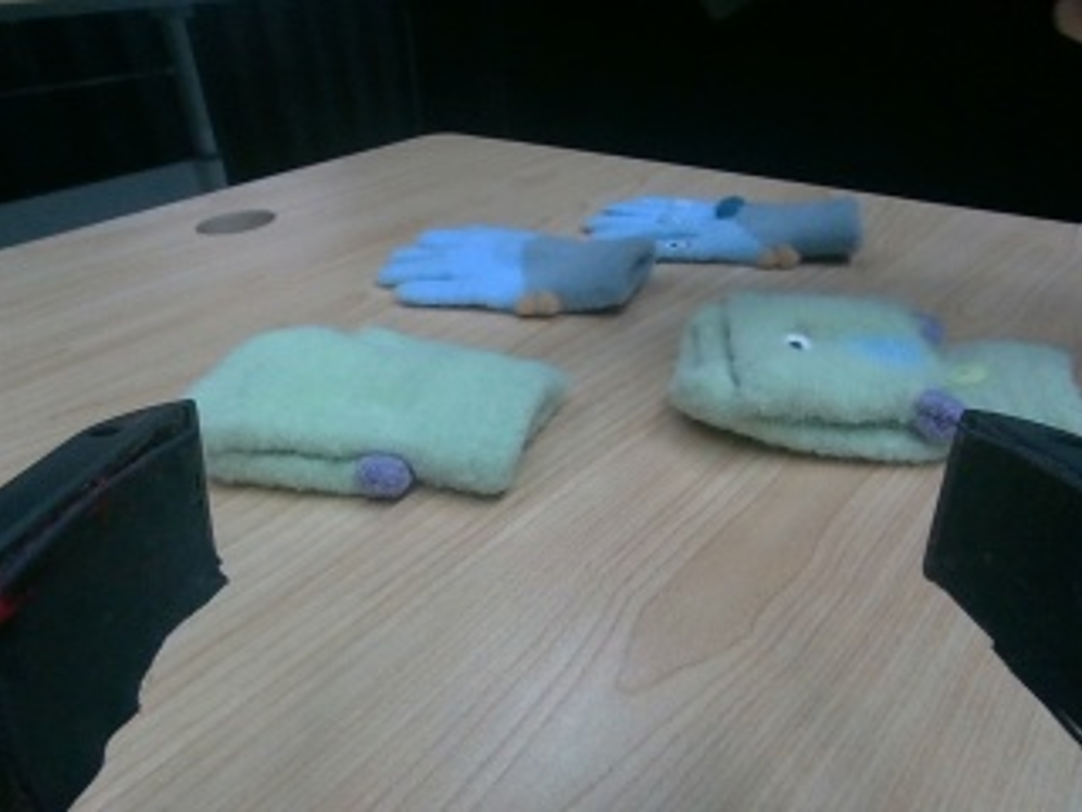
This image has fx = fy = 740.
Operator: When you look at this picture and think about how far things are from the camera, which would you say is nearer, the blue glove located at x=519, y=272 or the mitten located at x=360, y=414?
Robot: mitten
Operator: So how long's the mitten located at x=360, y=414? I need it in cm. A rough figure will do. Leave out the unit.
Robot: 11
